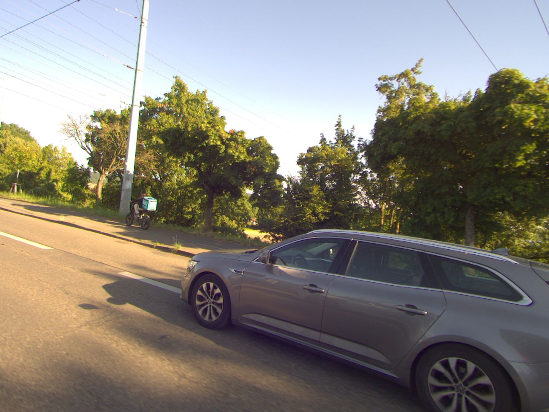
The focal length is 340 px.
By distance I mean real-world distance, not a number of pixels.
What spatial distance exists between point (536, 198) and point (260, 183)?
824 cm

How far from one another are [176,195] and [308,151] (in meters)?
10.1

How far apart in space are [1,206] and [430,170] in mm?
19277

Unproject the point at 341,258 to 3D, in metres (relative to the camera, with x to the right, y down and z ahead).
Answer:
(1.00, 0.75, 5.08)

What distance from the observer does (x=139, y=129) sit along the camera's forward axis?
67.3 feet

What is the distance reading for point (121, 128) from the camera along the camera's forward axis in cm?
2084

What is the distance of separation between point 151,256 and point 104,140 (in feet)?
57.1

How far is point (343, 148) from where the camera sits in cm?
1326

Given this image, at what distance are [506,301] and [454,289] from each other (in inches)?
21.3

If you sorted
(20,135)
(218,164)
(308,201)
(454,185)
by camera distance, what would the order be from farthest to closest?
(20,135), (308,201), (218,164), (454,185)

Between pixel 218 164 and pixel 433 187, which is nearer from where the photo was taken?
pixel 433 187

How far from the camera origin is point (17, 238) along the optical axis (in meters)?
8.87

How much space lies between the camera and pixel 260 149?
13.3 m

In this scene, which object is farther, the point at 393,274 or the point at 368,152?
the point at 368,152

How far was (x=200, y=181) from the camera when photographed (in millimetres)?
15492

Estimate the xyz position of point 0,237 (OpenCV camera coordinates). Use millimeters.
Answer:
(-7094, 789, 8574)

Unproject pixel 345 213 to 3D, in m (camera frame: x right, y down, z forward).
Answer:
(3.52, 0.35, 16.87)

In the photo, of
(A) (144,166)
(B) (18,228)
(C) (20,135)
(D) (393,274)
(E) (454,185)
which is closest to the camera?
(D) (393,274)

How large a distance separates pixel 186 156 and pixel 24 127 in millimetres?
81902

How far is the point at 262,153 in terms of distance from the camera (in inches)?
527

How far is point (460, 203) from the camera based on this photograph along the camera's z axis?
9.44 m

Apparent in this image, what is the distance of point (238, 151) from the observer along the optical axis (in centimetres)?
1300
